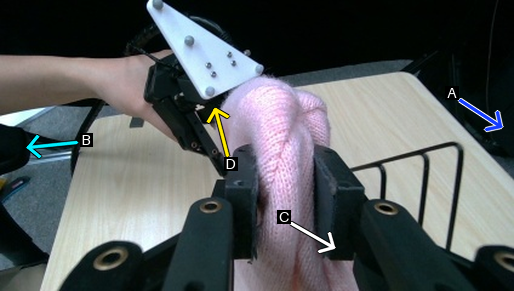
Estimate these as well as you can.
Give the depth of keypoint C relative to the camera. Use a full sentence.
In this image, the depth of keypoint C is roughly 7.8 centimetres.
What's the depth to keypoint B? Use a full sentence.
The camera's distance to keypoint B comes out to 38.9 centimetres.
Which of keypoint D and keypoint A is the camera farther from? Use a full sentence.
As for keypoint D and keypoint A, the farther away is keypoint A.
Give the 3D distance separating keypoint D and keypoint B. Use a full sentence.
The 3D distance between keypoint D and keypoint B comes to 32.7 centimetres.
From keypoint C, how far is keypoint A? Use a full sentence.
The estimated distance from keypoint A to keypoint C is 152.3 centimetres.
